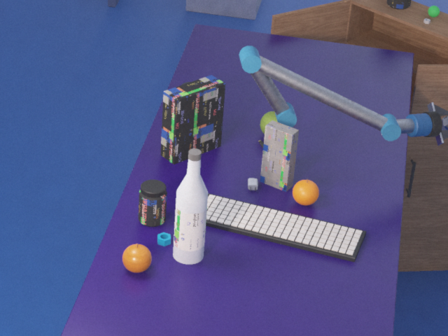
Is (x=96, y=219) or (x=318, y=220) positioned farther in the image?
(x=96, y=219)

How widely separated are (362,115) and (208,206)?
480 millimetres

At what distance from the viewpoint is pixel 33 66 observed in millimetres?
5452

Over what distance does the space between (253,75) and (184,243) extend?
1.738 feet

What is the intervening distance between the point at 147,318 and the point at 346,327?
46.1 centimetres

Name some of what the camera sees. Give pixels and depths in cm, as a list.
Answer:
- box (192, 118): 338.8 cm
- jar (152, 203): 311.8 cm

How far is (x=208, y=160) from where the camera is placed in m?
3.45

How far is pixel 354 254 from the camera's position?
3098 mm

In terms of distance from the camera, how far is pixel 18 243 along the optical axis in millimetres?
4339

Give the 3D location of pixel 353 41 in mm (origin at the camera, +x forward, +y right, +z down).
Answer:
(4392, 458, -448)

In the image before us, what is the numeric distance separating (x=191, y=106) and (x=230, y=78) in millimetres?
535

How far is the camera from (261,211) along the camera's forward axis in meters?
3.23

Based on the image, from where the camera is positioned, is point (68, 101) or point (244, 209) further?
point (68, 101)

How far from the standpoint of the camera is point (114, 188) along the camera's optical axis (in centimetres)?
467.4

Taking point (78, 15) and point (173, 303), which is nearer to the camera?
point (173, 303)

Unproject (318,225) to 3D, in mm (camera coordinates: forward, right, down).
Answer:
(3192, 245, 147)

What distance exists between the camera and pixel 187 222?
297.3 centimetres

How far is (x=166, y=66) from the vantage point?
553.7cm
